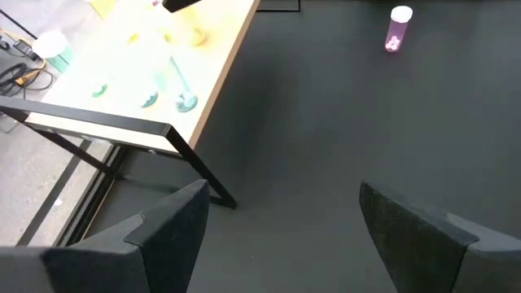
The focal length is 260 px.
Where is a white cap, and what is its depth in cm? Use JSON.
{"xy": [402, 11], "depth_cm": 36.7}
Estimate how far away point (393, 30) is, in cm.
38.5
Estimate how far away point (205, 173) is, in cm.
24.9
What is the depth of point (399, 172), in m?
0.32
